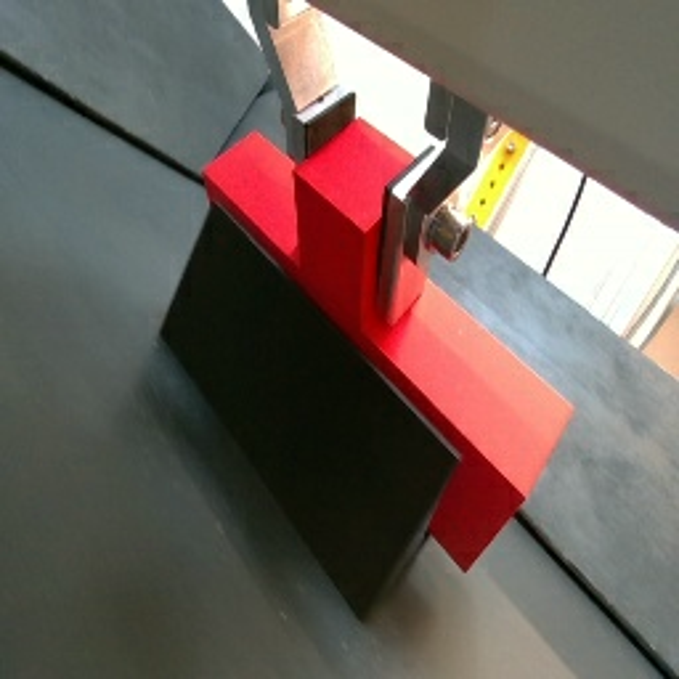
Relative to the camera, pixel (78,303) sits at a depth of 0.153 m.
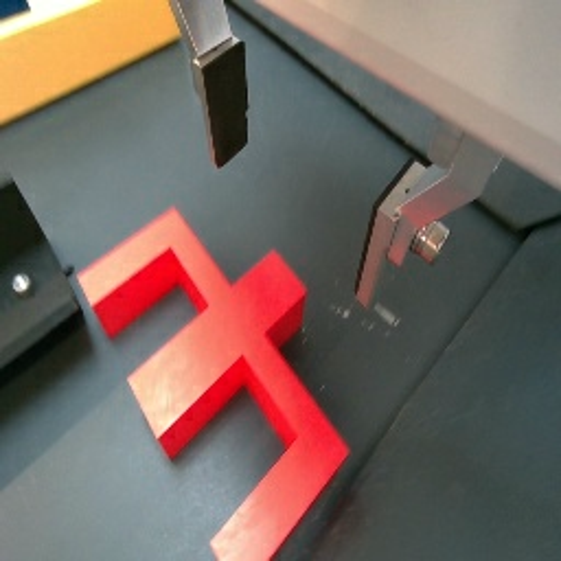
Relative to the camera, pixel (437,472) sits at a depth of 0.157 m.
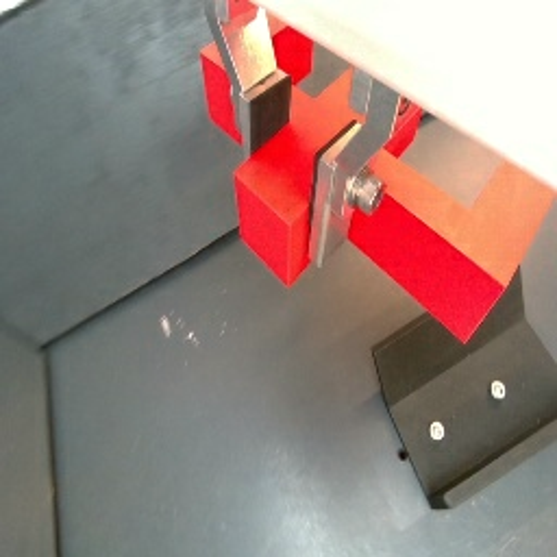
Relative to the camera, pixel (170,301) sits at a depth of 0.334 m.
